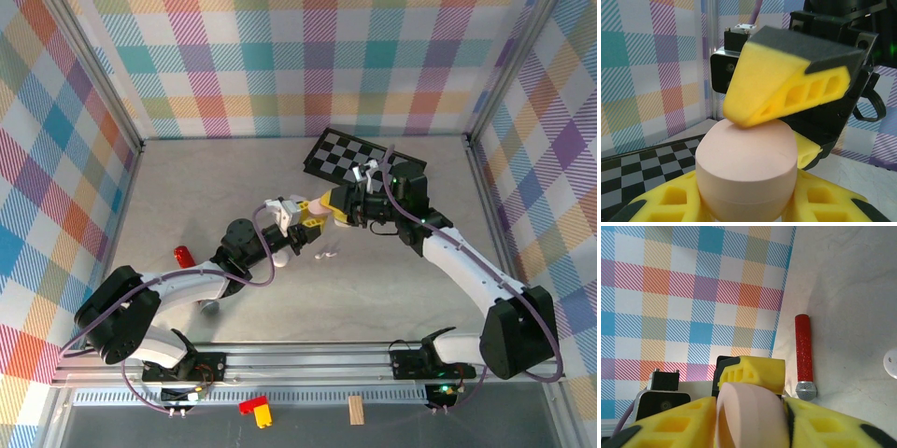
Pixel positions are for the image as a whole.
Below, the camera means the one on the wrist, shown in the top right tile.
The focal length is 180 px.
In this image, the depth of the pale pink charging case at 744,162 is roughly 6 cm.
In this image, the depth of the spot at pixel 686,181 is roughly 7 cm.
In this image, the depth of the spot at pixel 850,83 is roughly 10 cm.
